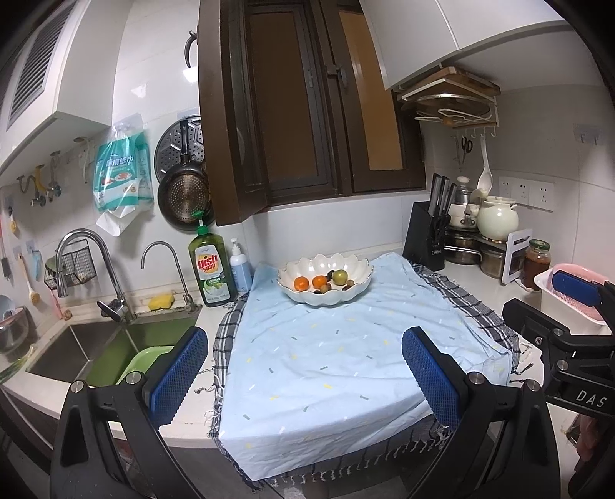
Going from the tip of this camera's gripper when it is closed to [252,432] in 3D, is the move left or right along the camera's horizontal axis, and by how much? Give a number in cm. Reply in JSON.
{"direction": "left", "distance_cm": 8.0}

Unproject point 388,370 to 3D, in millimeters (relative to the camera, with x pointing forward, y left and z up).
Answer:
(373, -150, -196)

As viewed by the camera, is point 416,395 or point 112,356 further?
point 112,356

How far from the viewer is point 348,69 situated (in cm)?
69.3

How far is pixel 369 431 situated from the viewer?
0.33m

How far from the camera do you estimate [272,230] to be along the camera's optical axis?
30.90 inches

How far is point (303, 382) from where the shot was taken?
38.1cm

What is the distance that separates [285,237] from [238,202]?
0.35 metres

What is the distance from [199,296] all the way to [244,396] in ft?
1.64

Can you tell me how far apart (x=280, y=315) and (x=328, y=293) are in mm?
143

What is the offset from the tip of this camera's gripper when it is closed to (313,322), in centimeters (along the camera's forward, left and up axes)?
(43.5, -2.3, -11.5)

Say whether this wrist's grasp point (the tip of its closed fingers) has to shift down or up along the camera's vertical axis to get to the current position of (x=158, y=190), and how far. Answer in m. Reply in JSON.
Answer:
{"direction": "up", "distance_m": 0.265}

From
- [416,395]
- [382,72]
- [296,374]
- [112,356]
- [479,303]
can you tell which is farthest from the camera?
[382,72]

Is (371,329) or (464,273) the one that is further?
(464,273)

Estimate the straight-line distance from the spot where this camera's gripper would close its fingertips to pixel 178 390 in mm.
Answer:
77

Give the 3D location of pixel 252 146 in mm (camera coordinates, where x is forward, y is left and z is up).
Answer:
(655, 160, 353)

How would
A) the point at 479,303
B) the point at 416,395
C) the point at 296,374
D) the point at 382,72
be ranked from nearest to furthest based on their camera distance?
1. the point at 416,395
2. the point at 296,374
3. the point at 479,303
4. the point at 382,72

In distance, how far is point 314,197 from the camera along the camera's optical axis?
87.0 centimetres

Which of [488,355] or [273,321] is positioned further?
[273,321]

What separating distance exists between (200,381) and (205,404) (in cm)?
6.9

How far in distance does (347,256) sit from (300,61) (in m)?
0.85

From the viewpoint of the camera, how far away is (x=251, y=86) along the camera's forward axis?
24.40 inches

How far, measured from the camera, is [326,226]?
816 mm

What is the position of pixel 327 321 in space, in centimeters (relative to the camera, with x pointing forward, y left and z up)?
(56.2, -5.5, -14.7)

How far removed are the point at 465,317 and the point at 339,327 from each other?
316mm

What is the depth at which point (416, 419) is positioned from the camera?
332 mm

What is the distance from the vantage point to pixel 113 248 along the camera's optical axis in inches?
26.78
